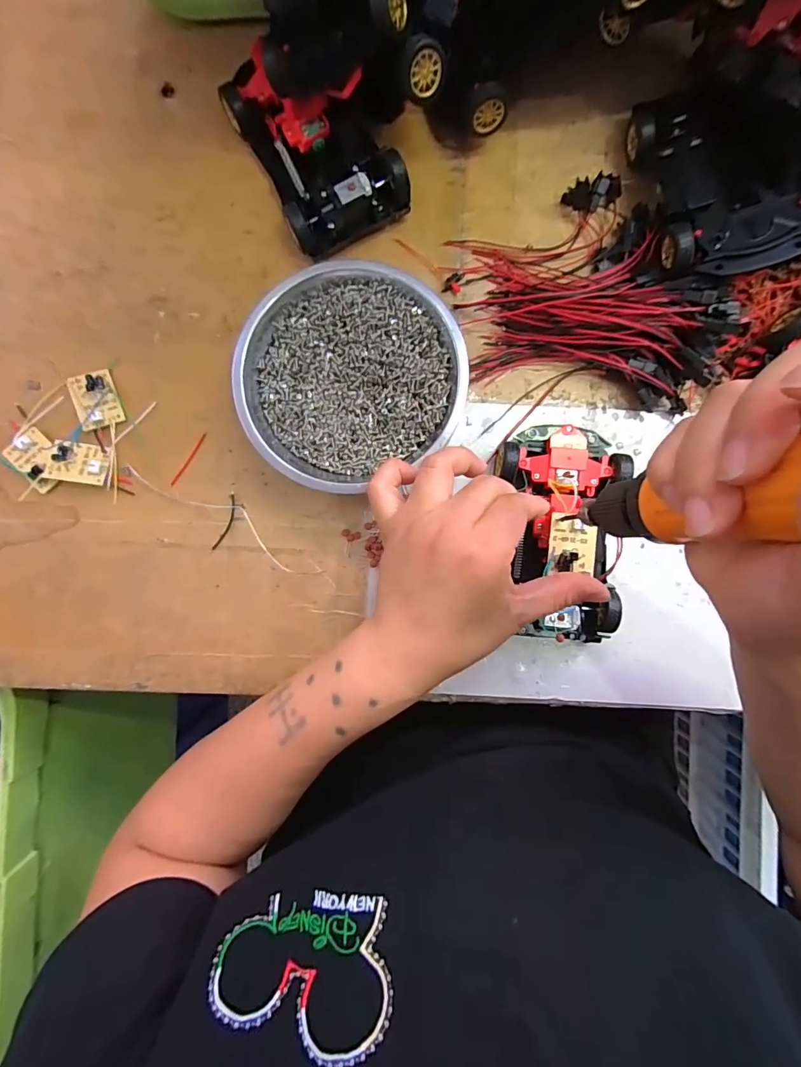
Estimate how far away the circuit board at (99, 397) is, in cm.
31.9
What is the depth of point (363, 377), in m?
0.28
